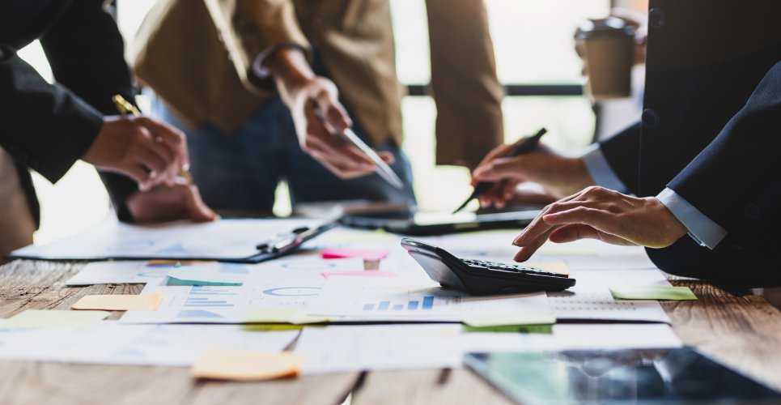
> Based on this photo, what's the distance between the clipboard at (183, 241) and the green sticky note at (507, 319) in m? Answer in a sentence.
Between the clipboard at (183, 241) and the green sticky note at (507, 319), the distance is 0.429 m.
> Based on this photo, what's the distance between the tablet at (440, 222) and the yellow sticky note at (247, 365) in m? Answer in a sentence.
Between the tablet at (440, 222) and the yellow sticky note at (247, 365), the distance is 0.494 m.
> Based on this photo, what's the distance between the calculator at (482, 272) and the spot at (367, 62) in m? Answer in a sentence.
Between the calculator at (482, 272) and the spot at (367, 62), the distance is 0.626 m.
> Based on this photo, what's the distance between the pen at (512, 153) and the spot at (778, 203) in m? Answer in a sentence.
Between the pen at (512, 153) and the spot at (778, 203), the distance is 0.377 m.
